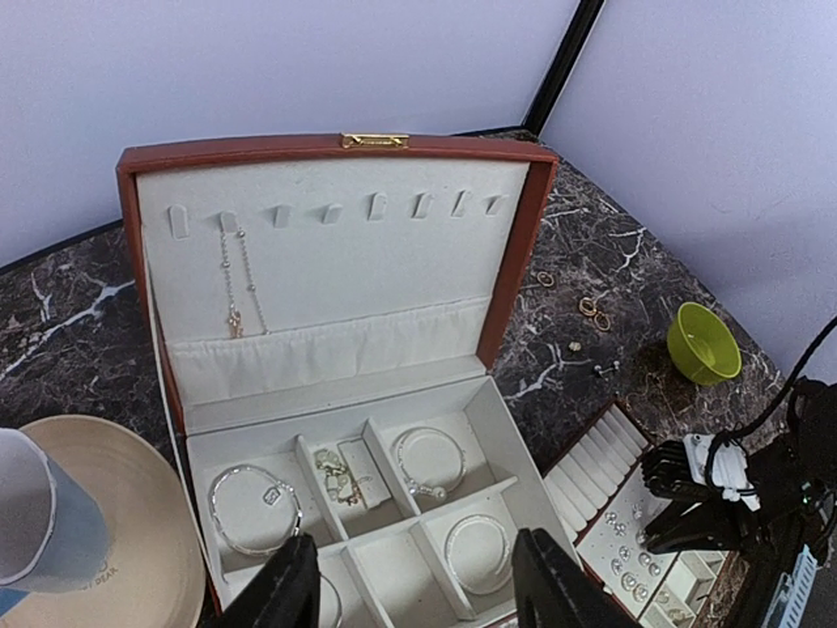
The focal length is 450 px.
wrist image vertical delta from the tool axis to the cream plate near (149, 585) (mm) ... down: 167
wrist cam up-down from the gripper's centerline to the box near (375, 264) (mm) ... up: 9
jaw tips to the box near (375, 264) forward along the gripper's axis (mm) ... 187
the cream plate near (149, 585) forward offset from the jaw tips along the approach axis (mm) ... 71
sideways offset of the box near (375, 264) from fingertips (mm) ... left: 22
